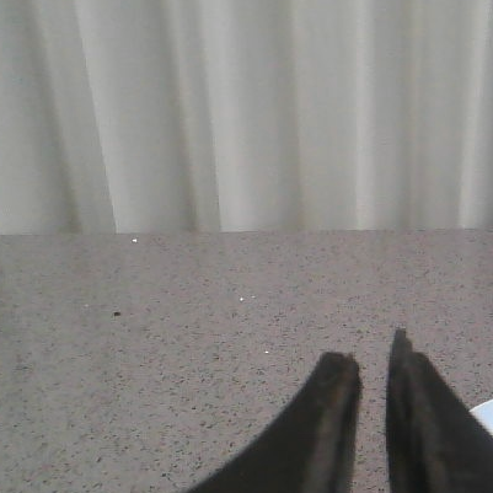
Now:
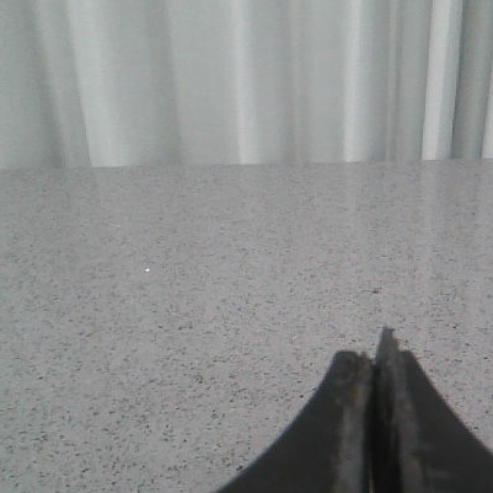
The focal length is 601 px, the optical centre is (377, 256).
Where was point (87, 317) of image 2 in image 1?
[210, 403]
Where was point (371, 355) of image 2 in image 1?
hidden
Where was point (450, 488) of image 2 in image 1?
on the gripper
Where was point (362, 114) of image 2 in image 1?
[479, 181]
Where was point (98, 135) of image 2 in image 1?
[227, 202]
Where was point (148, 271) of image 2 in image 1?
[267, 351]
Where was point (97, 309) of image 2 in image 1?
[219, 393]
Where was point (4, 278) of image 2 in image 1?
[138, 353]
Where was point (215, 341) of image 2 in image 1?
hidden
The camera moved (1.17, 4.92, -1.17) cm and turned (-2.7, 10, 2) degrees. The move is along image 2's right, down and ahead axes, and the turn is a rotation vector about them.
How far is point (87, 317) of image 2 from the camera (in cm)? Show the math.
In image 1: (210, 403)
Lens distortion: small
Without the rotation = (210, 403) rotated by (2.7, -10, -2) degrees = (98, 390)
Parallax in y = 390 - 317 = 73 px
Pixels from centre = 390 - 256 = 134 px
Depth = (focal length × move down - pixels from centre × move ahead) / parallax = (601 × 4.92 - 134 × (-1.17)) / 73 = (2956.92 - (-156.78)) / 73 = 3113.7 / 73 = 42.7 cm
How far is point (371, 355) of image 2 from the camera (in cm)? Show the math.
In image 1: hidden, so can't triangulate
Depth by eye ≈ 39.3 cm
